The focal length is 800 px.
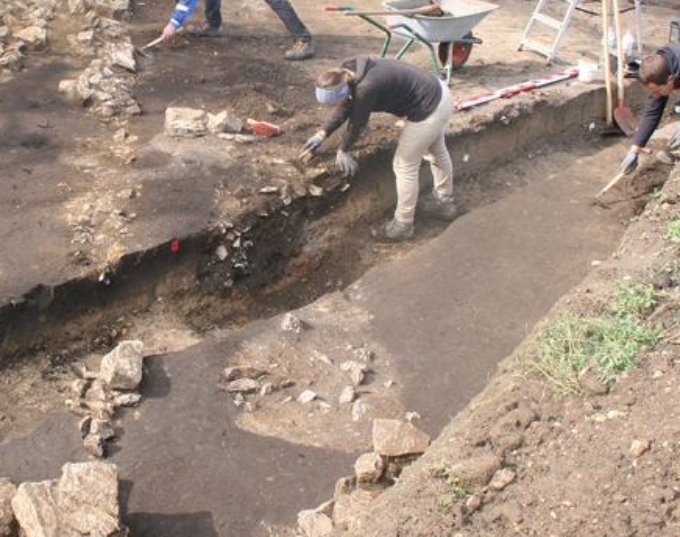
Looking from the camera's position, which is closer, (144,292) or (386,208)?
(144,292)

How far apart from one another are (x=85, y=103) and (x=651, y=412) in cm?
540

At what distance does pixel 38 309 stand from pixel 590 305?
3.38 meters

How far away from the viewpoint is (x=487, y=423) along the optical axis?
388 centimetres

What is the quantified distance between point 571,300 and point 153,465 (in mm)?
2551

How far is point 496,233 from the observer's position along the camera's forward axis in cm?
650

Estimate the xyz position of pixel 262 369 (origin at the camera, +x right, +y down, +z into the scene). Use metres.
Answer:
(-0.48, 0.63, 5.01)

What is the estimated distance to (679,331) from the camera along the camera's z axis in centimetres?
407

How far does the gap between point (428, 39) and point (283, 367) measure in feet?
14.0

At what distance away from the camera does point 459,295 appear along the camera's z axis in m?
5.80

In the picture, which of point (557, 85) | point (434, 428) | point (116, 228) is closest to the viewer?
point (434, 428)

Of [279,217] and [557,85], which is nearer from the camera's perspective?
[279,217]

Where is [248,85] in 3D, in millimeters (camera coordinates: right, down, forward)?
(-876, -1758, 7583)

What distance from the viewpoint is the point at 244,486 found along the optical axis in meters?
4.21

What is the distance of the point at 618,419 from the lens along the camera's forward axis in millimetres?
3633

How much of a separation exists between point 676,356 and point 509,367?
2.94 ft

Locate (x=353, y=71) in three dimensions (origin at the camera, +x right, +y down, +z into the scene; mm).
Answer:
(97, -1472, 5916)

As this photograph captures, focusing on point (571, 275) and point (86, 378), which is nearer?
point (86, 378)

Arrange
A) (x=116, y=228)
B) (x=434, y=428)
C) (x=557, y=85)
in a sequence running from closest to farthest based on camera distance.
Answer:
(x=434, y=428), (x=116, y=228), (x=557, y=85)

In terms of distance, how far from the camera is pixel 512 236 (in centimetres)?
647

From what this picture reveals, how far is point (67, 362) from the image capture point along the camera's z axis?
16.9ft

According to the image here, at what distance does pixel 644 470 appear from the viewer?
3.28 meters

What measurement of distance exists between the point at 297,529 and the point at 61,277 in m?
2.30
